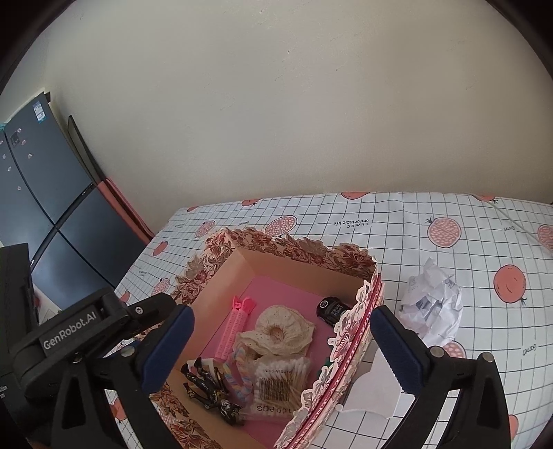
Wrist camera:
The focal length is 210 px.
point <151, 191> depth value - 96.8 cm
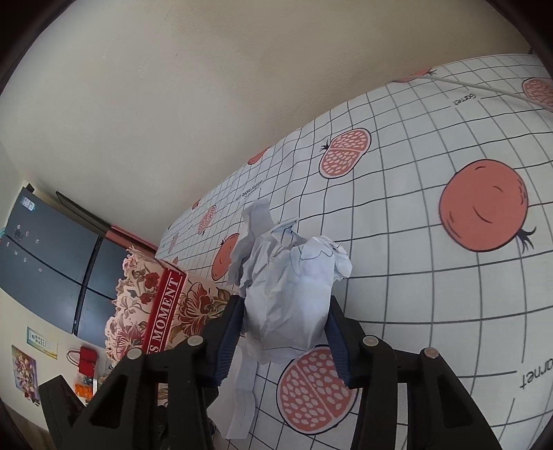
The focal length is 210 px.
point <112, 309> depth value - 116.1 cm
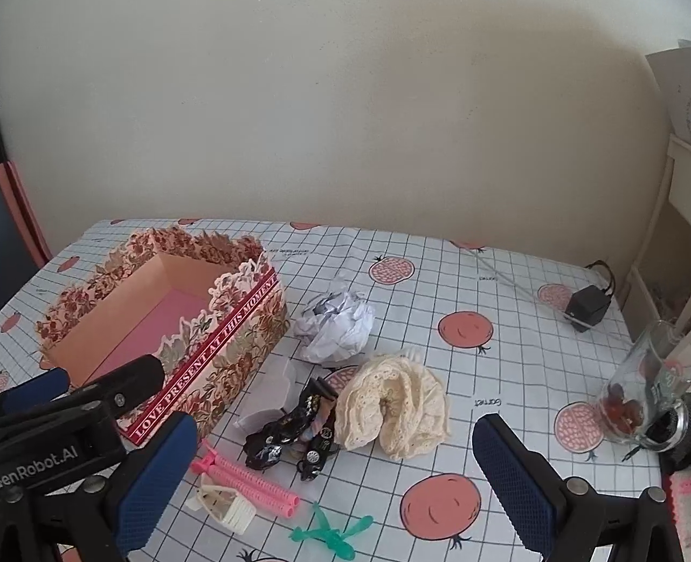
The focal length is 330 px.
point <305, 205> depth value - 65.9 cm
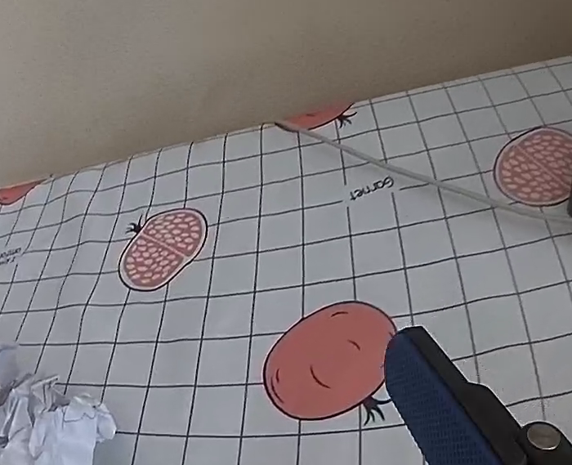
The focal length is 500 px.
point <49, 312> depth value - 32.2 cm
